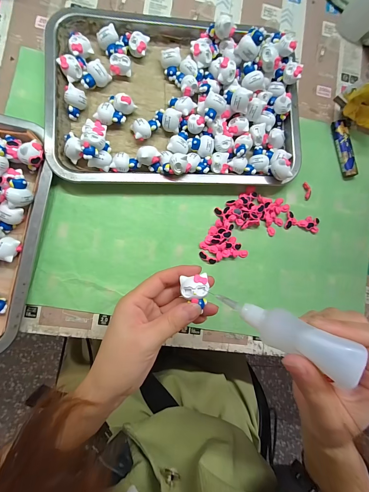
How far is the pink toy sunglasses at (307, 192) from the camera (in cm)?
32.5
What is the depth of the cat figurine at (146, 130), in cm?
29.1
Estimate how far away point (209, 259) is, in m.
0.29
